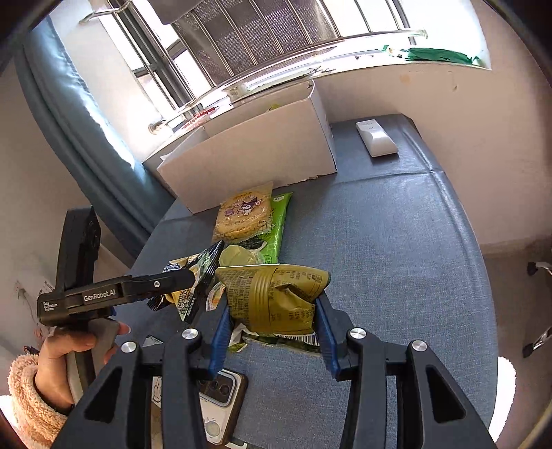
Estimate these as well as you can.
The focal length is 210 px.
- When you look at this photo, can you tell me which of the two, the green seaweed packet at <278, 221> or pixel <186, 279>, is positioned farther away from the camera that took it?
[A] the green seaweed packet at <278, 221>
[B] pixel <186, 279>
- [A] the green seaweed packet at <278, 221>
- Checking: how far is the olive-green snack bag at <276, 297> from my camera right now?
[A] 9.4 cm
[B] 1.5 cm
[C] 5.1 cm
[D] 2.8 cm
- [A] 9.4 cm
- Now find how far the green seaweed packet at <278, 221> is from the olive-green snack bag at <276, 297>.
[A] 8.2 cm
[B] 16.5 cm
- [B] 16.5 cm
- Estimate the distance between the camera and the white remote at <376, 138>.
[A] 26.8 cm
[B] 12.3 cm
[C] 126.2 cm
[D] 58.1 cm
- [A] 26.8 cm
